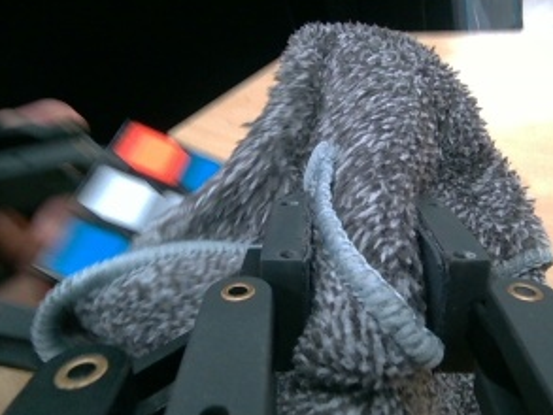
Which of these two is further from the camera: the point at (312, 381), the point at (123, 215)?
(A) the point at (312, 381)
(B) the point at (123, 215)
(B) the point at (123, 215)
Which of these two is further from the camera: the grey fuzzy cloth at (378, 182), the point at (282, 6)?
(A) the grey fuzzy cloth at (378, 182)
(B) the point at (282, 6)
(B) the point at (282, 6)
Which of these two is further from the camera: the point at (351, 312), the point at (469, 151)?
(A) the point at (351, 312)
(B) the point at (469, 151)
(B) the point at (469, 151)
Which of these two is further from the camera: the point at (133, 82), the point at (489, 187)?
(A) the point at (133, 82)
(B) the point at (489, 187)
(A) the point at (133, 82)
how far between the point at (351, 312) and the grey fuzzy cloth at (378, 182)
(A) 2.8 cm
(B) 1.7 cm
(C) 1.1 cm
(A) 2.8 cm
